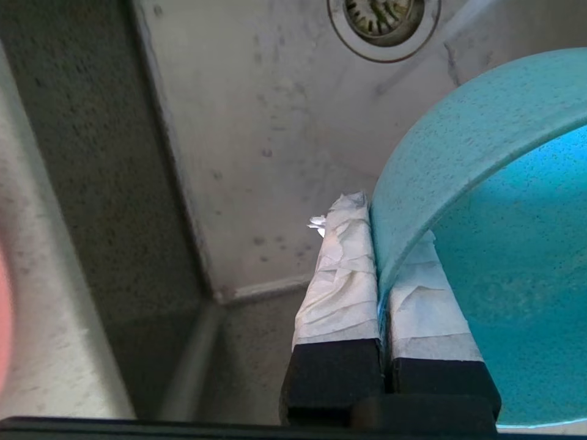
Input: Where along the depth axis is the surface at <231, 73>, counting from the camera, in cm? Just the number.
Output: 40.6
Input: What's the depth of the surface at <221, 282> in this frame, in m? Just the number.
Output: 0.432
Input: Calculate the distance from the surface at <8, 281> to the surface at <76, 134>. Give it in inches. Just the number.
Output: 3.5
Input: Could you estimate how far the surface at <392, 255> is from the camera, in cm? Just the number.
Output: 10.2
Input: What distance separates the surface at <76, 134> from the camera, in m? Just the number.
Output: 0.238
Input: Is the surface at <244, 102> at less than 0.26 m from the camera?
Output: no
